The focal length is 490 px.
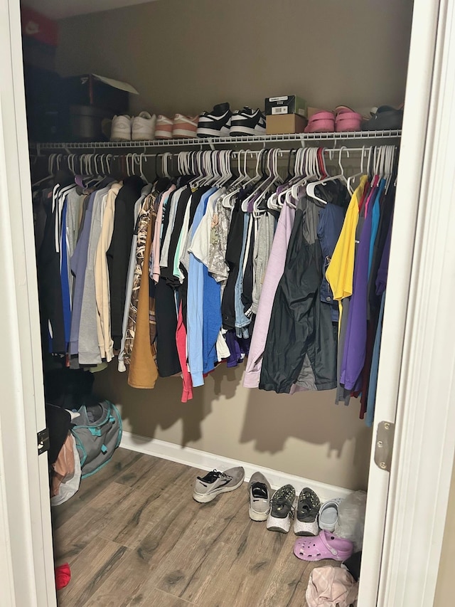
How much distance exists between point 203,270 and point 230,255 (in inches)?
5.0

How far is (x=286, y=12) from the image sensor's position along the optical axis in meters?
2.21

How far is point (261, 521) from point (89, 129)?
2.12 m

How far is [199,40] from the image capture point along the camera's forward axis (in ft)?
7.98

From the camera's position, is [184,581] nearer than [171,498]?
Yes

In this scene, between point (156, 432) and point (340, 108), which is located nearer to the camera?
point (340, 108)

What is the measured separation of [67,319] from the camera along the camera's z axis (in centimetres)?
223

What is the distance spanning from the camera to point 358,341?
68.5 inches

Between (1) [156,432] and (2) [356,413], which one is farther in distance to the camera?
(1) [156,432]

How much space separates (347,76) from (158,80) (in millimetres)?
993

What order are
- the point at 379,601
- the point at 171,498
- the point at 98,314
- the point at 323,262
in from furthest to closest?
1. the point at 171,498
2. the point at 98,314
3. the point at 323,262
4. the point at 379,601

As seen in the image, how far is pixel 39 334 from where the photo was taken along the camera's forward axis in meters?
1.06

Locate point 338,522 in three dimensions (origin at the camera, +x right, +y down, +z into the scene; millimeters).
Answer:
(516, 1015, 2273)

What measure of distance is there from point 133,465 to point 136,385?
894 mm

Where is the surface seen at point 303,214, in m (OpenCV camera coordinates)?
(0.29, -0.33, 1.85)

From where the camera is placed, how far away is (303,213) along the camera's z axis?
1.85 metres

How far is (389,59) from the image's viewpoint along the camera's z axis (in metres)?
2.06

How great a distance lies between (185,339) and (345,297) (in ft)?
2.37

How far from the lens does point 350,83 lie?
215 cm

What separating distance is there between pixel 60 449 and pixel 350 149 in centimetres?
196

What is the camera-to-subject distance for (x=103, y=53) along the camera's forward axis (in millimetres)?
2695

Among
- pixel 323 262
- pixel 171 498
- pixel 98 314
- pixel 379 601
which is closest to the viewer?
pixel 379 601

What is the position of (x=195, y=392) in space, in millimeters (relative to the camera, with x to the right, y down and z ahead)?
(-183, 503, 2779)
